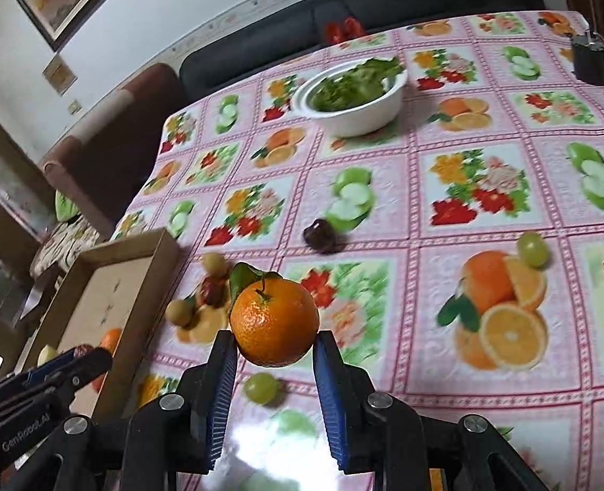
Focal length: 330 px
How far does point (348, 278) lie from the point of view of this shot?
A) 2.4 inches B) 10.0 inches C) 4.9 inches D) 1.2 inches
B

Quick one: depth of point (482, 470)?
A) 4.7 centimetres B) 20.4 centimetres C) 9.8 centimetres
A

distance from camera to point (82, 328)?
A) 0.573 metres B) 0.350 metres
B

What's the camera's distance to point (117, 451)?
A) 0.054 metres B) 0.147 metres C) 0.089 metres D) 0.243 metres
A

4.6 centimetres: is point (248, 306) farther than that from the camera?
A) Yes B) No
A

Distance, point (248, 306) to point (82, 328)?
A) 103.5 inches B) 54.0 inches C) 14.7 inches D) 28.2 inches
C

